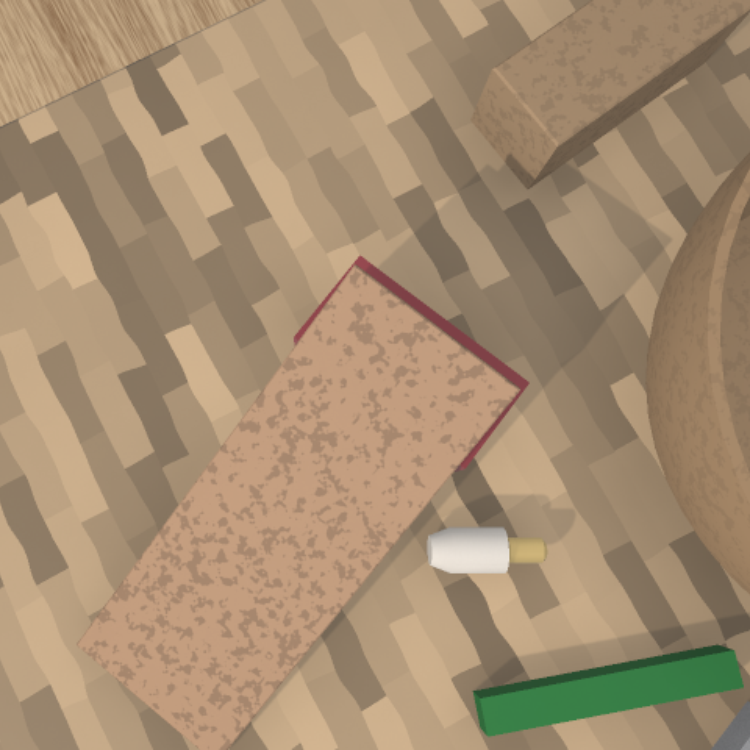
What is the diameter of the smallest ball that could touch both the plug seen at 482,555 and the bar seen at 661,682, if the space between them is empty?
3.7 centimeters.

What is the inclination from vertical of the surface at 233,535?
71 deg.

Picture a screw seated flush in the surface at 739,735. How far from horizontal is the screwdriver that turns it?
1 deg.

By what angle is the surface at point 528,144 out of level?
90 deg.

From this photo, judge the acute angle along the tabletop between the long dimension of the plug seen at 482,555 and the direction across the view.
1 deg.

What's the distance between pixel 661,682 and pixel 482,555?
7.1 centimeters.

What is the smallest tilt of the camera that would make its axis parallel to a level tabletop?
79 deg.

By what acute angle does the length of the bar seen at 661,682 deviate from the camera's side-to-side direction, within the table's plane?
11 deg.

